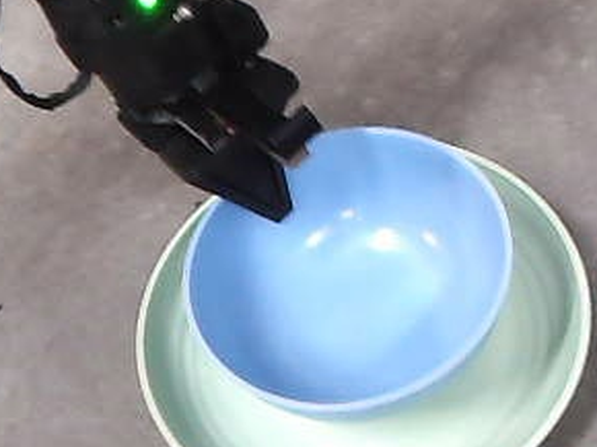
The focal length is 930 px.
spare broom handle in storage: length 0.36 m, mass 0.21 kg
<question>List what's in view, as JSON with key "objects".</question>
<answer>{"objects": ["black robot gripper", "blue bowl", "pale green dish", "black cable", "grey surface"]}</answer>
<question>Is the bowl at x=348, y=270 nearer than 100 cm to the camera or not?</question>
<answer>yes</answer>
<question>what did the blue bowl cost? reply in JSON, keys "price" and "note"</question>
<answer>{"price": null, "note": "can't tell the price from a photo"}</answer>
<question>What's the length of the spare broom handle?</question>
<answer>The spare broom handle is 0.36 m long.</answer>
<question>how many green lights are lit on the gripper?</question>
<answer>just one</answer>
